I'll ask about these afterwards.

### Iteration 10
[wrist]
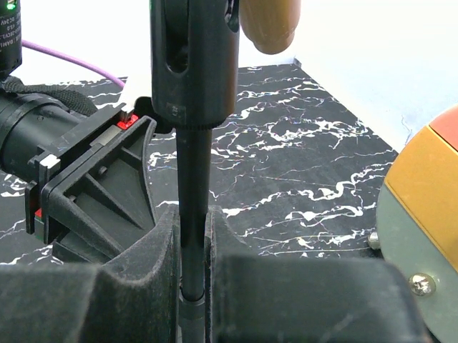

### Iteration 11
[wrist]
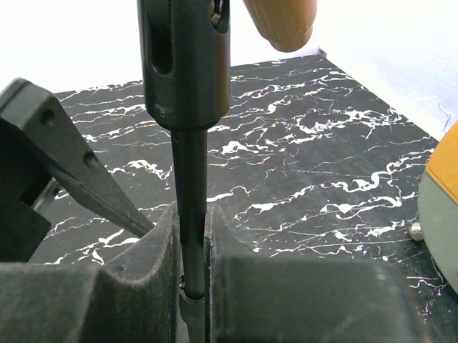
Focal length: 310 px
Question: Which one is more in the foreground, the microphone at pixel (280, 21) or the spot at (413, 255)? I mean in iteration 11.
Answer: The microphone at pixel (280, 21).

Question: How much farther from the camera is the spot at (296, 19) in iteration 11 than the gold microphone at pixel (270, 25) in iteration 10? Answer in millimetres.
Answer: 32 millimetres.


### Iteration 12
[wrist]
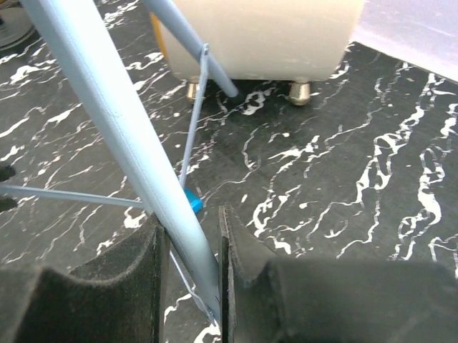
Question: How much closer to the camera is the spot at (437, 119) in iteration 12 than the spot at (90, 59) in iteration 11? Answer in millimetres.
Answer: 209 millimetres.

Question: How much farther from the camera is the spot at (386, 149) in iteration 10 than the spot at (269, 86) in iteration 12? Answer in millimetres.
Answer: 179 millimetres.


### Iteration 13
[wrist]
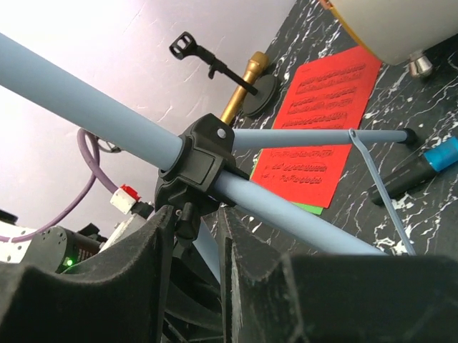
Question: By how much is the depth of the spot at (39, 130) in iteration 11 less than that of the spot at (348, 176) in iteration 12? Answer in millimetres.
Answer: 200 millimetres.

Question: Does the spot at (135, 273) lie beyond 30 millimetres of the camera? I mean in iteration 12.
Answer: Yes.


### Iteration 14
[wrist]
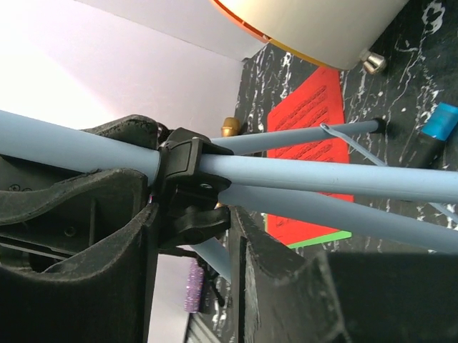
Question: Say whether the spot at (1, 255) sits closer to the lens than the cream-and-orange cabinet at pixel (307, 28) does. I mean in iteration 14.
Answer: Yes.


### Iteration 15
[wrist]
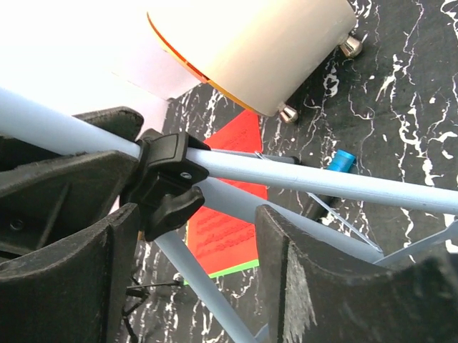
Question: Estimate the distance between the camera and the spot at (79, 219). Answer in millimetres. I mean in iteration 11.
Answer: 377 millimetres.

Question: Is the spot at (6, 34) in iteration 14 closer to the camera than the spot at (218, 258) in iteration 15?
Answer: No.

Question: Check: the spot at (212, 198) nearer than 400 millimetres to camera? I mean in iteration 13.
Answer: Yes.

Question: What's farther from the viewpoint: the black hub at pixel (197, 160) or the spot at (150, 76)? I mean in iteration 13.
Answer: The spot at (150, 76).

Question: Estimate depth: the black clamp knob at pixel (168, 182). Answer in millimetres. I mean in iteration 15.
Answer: 149 millimetres.

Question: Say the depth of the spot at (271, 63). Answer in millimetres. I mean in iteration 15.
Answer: 386 millimetres.

